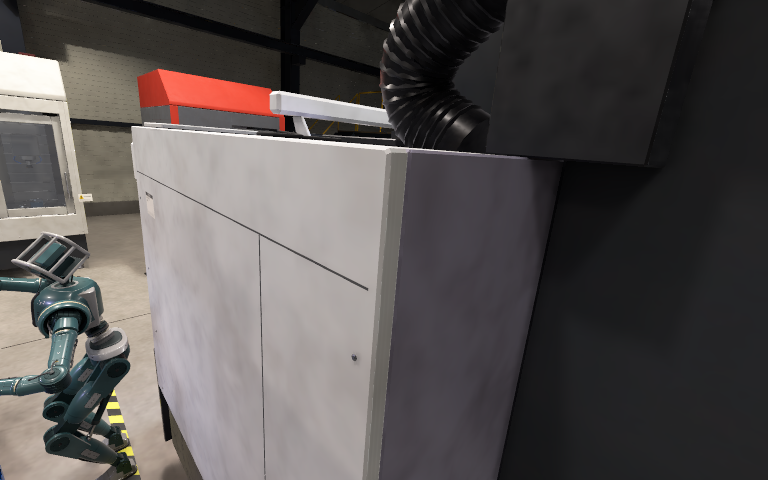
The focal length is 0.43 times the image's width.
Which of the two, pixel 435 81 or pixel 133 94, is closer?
pixel 435 81

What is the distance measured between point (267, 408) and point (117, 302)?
13.829 feet

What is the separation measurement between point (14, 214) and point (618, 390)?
6.177 m

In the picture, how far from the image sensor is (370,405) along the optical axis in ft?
1.744

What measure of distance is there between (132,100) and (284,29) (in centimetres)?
424.3

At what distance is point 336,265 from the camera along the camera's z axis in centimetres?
54.0

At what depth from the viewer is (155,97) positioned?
541.6 cm

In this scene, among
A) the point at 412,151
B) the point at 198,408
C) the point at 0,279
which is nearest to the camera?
the point at 412,151

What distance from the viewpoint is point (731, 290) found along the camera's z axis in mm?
655

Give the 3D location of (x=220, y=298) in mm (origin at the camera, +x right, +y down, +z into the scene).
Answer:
(-463, 166, 971)

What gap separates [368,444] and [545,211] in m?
0.648

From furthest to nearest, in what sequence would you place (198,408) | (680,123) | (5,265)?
(5,265) > (198,408) > (680,123)

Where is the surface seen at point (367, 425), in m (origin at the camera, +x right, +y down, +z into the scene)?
(-0.026, 0.293, 0.541)

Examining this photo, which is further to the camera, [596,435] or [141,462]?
[141,462]

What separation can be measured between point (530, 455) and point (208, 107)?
19.415ft

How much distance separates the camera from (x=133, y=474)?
6.623ft

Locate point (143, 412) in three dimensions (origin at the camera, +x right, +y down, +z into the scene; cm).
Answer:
(-173.3, 124.3, 246.9)

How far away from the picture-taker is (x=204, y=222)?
3.218ft

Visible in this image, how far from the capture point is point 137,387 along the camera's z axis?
8.860 feet

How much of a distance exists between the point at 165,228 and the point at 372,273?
119.7 centimetres

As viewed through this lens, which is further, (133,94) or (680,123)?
(133,94)

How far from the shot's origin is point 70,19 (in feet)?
21.599

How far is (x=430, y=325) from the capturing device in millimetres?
595
